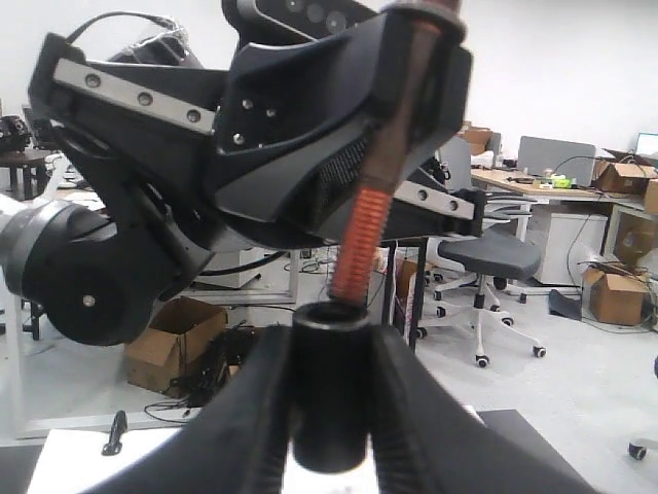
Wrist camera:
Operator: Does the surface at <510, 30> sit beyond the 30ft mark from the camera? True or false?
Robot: False.
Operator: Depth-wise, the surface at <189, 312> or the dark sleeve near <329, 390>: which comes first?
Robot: The dark sleeve near <329, 390>.
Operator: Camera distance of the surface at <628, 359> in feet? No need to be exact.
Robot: 9ft.
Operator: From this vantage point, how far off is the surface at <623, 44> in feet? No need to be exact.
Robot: 14ft.
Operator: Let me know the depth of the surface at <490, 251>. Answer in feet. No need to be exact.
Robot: 8ft.
